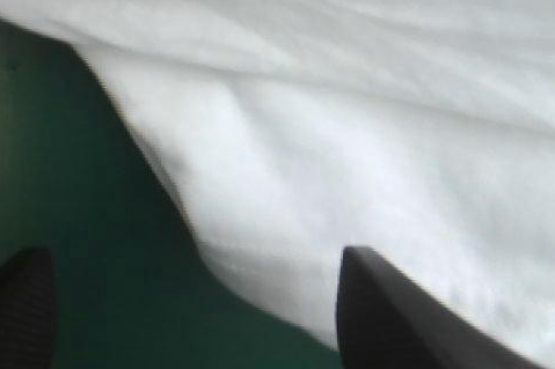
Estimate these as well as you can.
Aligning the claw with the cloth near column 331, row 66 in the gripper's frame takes 1.1 inches right and 1.6 inches up.
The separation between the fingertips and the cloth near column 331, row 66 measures 2.2 inches.
